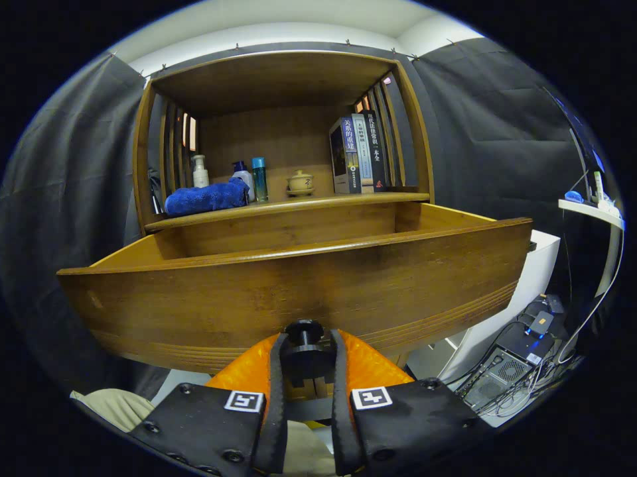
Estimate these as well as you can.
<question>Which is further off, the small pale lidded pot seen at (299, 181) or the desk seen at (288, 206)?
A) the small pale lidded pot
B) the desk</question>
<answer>A)</answer>
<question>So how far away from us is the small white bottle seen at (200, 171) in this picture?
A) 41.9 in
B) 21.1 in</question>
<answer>B)</answer>
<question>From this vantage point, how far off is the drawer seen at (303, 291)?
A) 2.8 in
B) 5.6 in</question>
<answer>B)</answer>
